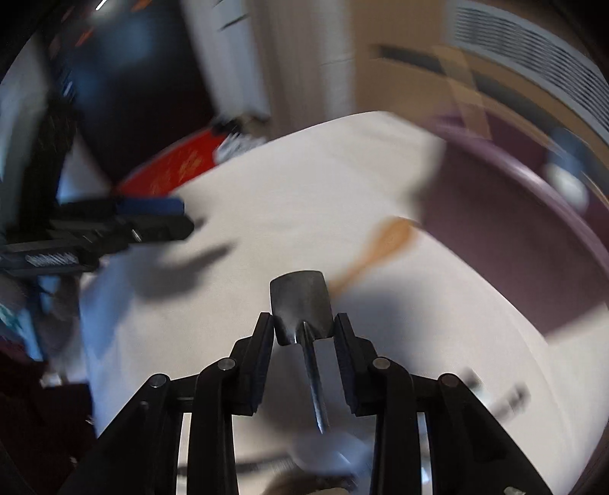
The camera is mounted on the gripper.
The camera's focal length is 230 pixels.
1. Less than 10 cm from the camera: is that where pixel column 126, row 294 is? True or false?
false
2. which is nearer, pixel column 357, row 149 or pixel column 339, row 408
pixel column 339, row 408
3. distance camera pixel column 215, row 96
128.9 cm
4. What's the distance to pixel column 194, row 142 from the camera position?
141.8 cm
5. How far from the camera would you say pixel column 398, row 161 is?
25.4 cm
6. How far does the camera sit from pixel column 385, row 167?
24.9 cm
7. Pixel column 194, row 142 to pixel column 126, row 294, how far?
161.8 cm
